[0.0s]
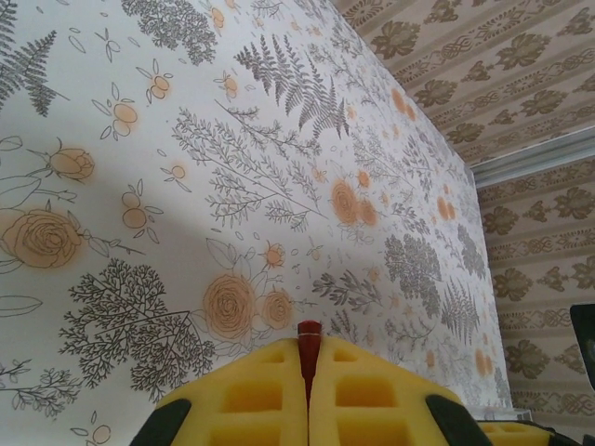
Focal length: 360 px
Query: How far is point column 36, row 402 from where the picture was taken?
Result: 14.5 cm
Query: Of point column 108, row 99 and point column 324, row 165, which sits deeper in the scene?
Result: point column 324, row 165
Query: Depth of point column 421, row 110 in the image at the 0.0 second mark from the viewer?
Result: 61.5 cm
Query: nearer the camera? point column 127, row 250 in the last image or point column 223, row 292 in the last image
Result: point column 127, row 250 in the last image
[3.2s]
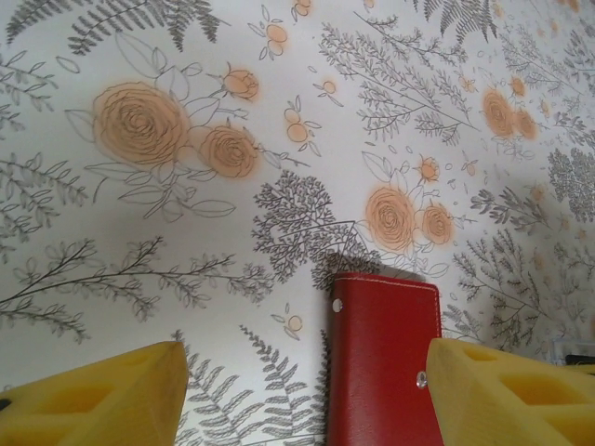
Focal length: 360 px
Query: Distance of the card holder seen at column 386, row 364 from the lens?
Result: 18.0 cm
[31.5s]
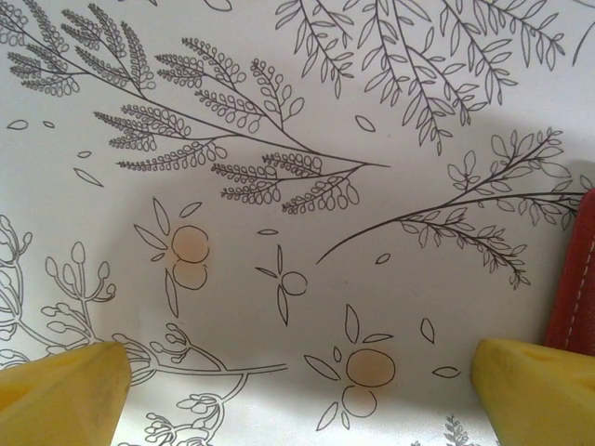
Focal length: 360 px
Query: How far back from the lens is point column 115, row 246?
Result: 9.9 cm
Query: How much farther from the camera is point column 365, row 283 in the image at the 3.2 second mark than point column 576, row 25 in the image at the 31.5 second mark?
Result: 10.3 cm
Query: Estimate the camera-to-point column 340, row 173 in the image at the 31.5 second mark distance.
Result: 9.1 cm
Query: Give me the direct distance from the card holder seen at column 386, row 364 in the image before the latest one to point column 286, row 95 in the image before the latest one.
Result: 15.3 cm
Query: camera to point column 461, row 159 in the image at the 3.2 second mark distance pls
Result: 27.3 cm
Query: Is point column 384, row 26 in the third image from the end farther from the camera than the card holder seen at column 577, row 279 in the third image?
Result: yes
